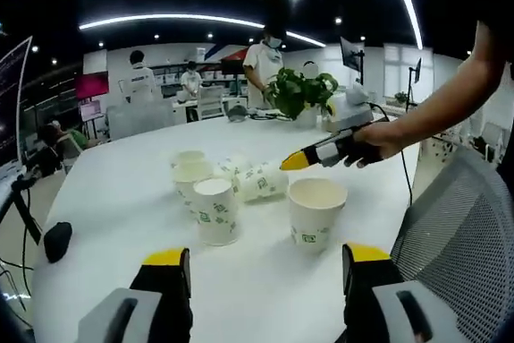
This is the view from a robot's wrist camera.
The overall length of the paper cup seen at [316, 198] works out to ten centimetres.
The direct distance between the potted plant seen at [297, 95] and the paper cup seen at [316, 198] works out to sixty-five centimetres.
